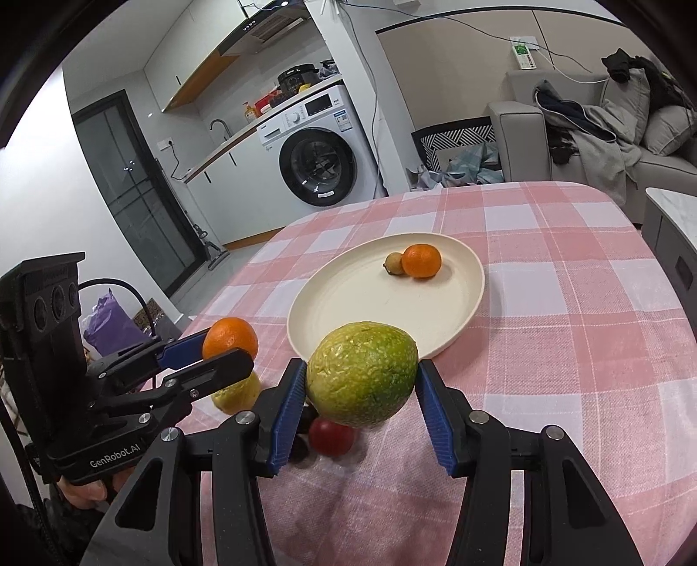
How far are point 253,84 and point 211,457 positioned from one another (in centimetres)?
250.8

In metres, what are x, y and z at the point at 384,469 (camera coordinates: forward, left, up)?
(0.148, -0.016, -0.110)

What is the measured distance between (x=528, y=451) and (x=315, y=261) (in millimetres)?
386

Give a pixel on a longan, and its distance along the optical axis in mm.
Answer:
(394, 264), 283 mm

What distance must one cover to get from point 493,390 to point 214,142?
2.982 m

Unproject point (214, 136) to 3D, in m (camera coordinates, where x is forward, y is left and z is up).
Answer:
(2.002, 1.471, 1.654)

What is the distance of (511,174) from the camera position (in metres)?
0.854

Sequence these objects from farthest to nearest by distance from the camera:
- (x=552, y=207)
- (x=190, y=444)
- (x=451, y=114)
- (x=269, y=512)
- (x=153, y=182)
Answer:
(x=153, y=182) > (x=451, y=114) > (x=552, y=207) > (x=269, y=512) > (x=190, y=444)

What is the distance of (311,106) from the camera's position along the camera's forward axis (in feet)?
3.583

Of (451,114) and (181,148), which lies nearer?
(451,114)

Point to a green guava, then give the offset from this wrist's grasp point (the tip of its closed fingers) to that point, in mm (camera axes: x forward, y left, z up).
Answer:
(362, 380), offset (-34, 1, 7)

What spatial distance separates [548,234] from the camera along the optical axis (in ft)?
0.839

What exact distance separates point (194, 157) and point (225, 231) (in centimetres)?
86.0

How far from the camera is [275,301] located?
0.362m

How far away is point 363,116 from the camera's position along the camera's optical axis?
1101 mm

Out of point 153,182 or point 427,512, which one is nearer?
point 427,512

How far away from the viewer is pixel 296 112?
113.7 cm

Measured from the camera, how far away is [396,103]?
4.057ft

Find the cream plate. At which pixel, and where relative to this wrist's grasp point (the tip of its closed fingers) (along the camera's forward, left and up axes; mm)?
[349,305], offset (157, 14, 31)

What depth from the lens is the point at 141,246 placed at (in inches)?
66.05
